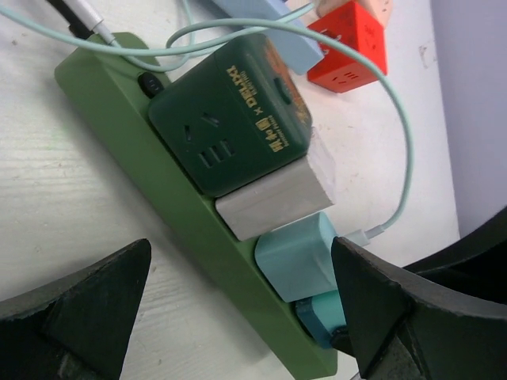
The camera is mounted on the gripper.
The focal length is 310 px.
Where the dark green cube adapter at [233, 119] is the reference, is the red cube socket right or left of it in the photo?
right

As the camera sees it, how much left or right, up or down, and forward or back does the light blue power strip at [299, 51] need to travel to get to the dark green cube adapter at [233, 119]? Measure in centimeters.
left 4.5 centimeters; down 8.6 centimeters; back 12.5 centimeters

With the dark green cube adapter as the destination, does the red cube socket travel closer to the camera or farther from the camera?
closer

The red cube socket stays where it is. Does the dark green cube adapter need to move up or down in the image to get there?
up

